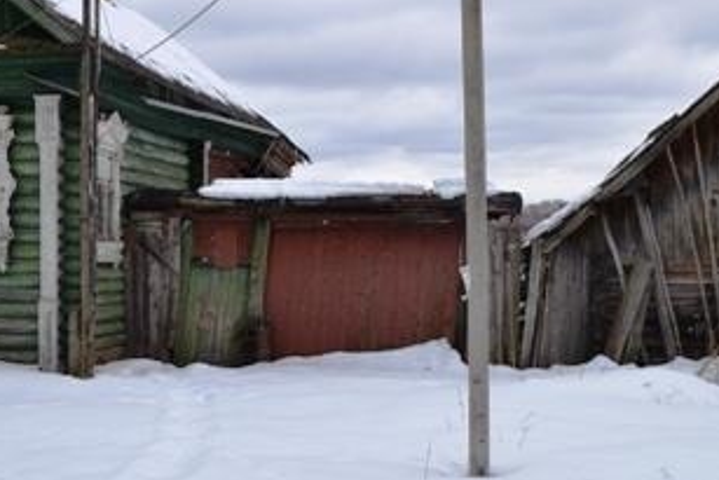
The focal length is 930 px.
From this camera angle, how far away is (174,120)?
13867 mm

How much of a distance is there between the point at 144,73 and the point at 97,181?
5.22ft

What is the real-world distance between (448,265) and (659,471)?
6.52 m

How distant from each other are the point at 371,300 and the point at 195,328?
7.82ft

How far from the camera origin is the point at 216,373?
37.3 feet

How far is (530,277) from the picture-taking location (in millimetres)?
11921

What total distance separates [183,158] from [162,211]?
2288 mm

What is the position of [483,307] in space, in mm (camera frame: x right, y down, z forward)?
(824, 452, 6277)

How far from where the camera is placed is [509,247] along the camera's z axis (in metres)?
11.8

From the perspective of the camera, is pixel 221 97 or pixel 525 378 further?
pixel 221 97

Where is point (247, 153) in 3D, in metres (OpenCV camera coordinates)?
(-2.07, -1.59, 16.98)

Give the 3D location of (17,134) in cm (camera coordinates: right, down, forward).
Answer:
(-419, -129, 1124)

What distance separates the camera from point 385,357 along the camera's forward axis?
12.0 metres

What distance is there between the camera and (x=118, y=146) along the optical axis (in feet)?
40.3

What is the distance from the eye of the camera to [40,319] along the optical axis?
1099cm

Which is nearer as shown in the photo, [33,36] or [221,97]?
[33,36]

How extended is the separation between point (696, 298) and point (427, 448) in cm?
628

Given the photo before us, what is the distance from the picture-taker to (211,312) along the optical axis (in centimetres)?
1244

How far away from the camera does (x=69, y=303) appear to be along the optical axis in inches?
439

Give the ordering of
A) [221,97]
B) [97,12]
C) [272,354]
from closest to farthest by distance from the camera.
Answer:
[97,12]
[272,354]
[221,97]

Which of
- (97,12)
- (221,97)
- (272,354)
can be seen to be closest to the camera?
(97,12)

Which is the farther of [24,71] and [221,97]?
[221,97]

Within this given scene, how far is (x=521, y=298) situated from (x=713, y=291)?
2343mm
